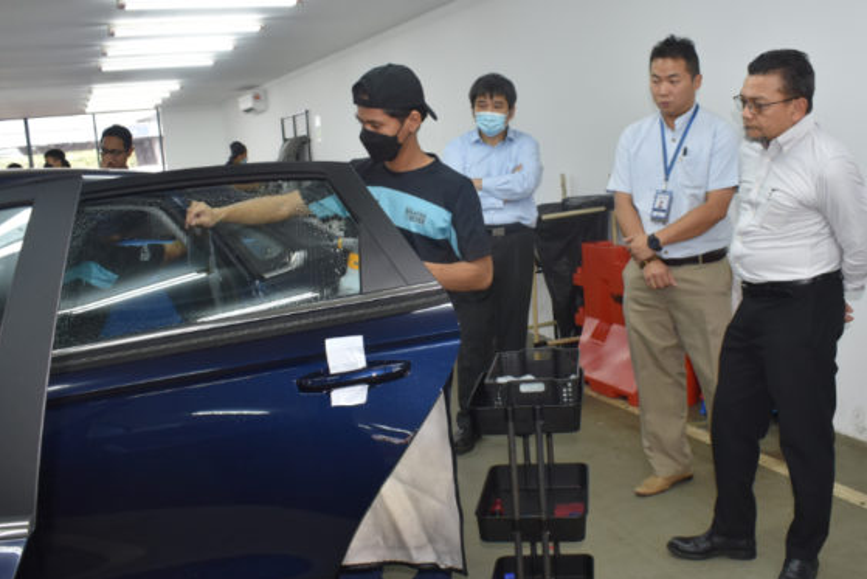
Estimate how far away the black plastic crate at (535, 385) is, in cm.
188.1
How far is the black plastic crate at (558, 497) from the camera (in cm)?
205.0
